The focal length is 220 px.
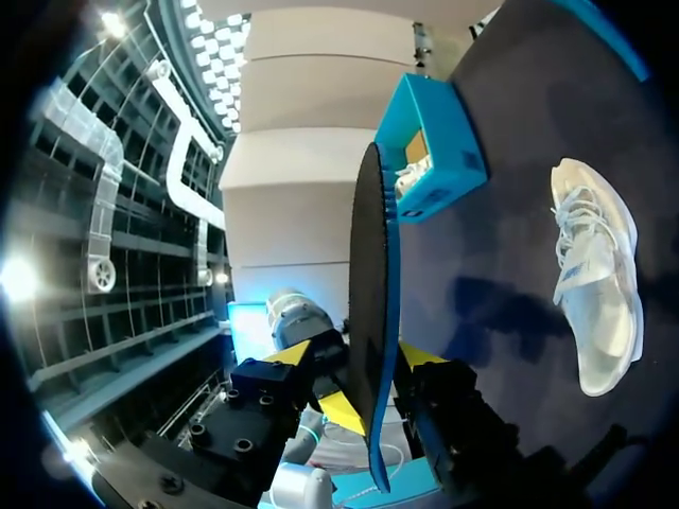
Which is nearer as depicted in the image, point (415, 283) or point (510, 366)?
point (510, 366)

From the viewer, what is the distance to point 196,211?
5481mm

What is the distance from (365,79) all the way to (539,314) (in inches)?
91.85

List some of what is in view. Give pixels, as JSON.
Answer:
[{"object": "insole", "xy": [371, 266]}]

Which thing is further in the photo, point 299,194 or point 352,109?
point 352,109

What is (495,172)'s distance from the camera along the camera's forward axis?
0.358 m

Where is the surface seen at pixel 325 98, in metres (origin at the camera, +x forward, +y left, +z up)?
(1.702, 0.276, 1.547)

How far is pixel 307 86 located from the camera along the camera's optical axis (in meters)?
1.590

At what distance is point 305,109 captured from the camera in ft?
5.695

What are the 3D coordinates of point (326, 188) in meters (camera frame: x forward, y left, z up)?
(1.667, 0.217, 0.565)

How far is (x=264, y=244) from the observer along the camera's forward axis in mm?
1749

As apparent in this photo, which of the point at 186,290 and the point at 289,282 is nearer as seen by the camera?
the point at 289,282

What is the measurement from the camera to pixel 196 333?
615.9cm

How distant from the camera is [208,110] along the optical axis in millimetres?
4645

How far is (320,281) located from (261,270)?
530mm

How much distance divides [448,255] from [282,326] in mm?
461

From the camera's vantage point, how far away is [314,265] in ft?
6.169

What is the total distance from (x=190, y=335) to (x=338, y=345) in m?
8.351
